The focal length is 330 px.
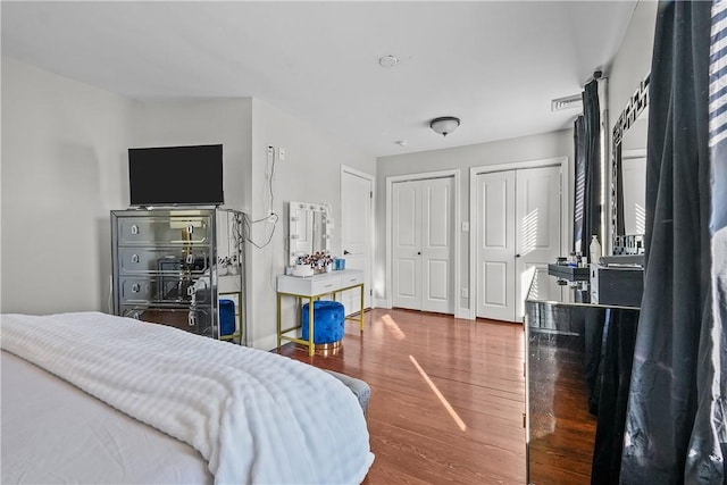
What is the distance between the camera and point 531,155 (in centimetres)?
414

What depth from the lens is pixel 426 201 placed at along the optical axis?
4.88 meters

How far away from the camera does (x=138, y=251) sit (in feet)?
9.30

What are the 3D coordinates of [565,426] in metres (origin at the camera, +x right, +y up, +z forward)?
(0.81, -0.74, 1.34)

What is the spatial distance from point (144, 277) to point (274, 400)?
2.56 metres

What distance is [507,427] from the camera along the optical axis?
6.36ft

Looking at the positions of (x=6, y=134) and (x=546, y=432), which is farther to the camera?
(x=6, y=134)

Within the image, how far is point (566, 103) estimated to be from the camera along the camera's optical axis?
3.06m

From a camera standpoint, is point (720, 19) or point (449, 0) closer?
point (720, 19)

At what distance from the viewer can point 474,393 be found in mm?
2355

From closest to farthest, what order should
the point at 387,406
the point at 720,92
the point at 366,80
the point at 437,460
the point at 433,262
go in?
the point at 720,92 → the point at 437,460 → the point at 387,406 → the point at 366,80 → the point at 433,262

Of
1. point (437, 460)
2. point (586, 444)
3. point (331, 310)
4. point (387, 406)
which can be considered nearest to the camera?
point (586, 444)

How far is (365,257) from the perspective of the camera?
5.00 meters

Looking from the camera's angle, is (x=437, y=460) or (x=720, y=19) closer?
(x=720, y=19)

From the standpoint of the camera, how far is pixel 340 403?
0.98m

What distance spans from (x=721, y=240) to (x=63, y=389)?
1.82m

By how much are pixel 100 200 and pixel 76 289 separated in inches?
30.3

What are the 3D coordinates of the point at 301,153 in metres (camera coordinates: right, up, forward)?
(-0.68, 0.98, 3.69)

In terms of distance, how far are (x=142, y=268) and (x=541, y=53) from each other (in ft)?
11.5

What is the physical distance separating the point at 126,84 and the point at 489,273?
14.3ft

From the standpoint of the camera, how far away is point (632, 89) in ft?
6.50

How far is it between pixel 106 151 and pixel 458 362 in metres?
3.63

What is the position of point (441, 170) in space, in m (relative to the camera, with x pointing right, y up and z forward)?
(1.10, 1.01, 4.73)
